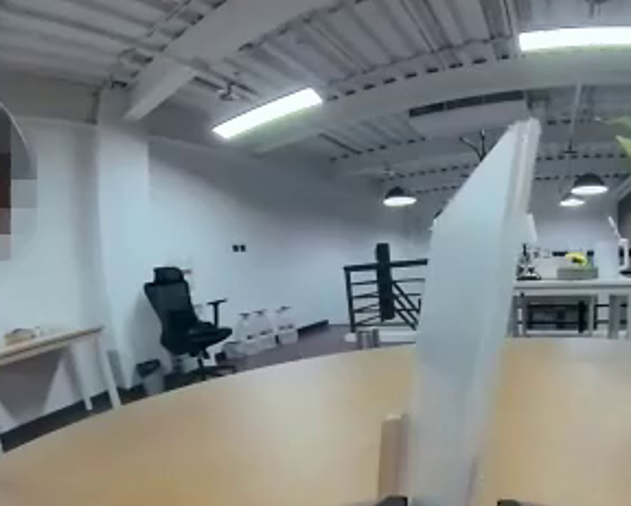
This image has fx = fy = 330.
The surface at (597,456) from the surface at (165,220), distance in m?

4.61m

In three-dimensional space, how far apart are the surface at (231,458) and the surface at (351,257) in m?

6.23m

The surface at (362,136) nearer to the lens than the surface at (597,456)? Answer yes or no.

no

